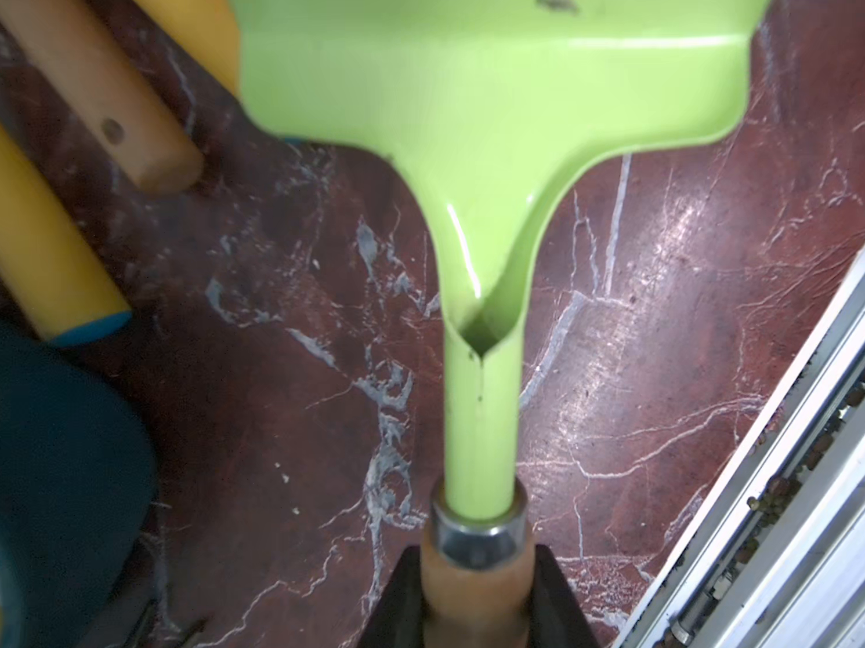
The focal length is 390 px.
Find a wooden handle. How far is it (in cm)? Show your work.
Location: (67, 41)
Edges: (68, 104), (126, 58)
Apparent size = √((126 - 68)² + (104 - 58)²) = 74 px
Real size ≈ 2.1 cm
Distance from the camera = focal length × real size / apparent size = 390 × 2.1 / 74 = 11.1 cm
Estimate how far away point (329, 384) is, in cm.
16.1
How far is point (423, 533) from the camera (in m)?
0.08
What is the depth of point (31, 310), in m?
0.13
